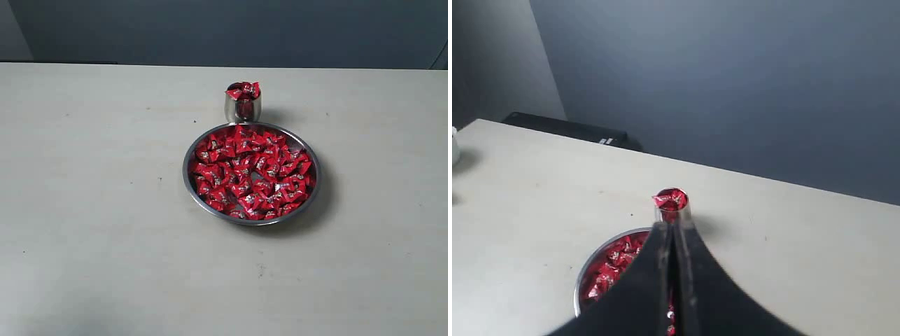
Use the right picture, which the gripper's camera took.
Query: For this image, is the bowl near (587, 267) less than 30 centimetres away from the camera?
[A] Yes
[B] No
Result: [B]
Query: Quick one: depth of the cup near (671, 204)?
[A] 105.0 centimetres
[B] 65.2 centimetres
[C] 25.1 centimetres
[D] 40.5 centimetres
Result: [B]
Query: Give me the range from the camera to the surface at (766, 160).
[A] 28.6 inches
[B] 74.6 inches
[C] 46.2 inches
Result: [C]
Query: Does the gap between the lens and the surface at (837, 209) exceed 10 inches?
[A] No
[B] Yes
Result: [B]
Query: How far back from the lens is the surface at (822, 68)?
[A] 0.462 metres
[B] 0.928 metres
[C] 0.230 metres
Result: [B]
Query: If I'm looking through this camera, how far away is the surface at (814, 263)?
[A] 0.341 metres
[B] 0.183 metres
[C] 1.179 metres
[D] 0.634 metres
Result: [D]
